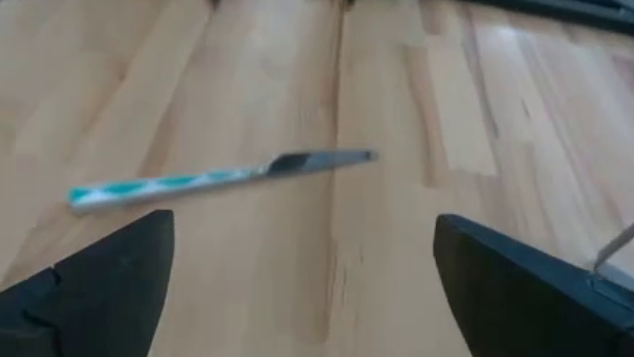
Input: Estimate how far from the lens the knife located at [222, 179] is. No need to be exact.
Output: approx. 33 cm
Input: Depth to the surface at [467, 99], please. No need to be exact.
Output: approx. 46 cm
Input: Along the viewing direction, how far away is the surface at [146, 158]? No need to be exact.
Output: approx. 33 cm
